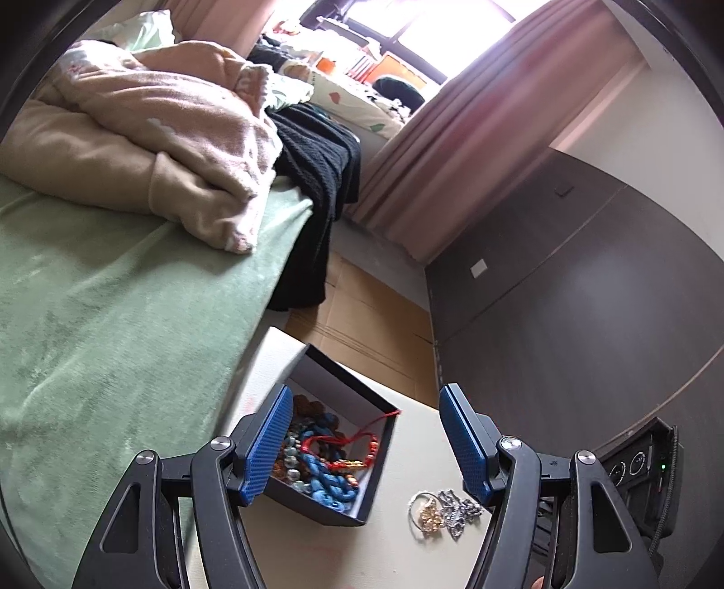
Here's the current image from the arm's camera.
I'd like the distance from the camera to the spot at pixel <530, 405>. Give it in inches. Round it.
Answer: About 28 inches.
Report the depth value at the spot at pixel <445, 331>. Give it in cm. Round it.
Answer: Looks like 129 centimeters.
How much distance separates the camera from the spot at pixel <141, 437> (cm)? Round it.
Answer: About 14 centimeters.
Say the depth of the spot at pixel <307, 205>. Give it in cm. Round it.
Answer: Its depth is about 50 centimeters.
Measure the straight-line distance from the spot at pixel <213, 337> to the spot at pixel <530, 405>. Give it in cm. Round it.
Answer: The distance is about 86 centimeters.
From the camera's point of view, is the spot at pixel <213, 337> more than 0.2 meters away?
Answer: yep
